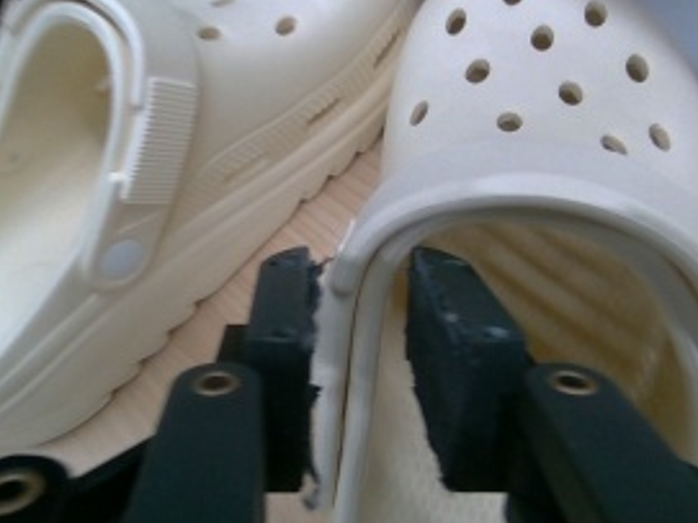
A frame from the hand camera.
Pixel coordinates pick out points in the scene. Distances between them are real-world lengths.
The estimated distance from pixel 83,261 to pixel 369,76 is 12.3 centimetres.
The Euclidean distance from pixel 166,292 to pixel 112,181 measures 5.6 centimetres.
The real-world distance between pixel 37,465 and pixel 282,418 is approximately 3.1 centimetres.
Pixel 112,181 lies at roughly 15.4 centimetres from the camera.
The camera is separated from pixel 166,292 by 19.9 centimetres.
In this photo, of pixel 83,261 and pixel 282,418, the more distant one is pixel 83,261.
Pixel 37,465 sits 5.8 centimetres from the camera.
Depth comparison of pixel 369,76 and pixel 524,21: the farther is pixel 369,76.
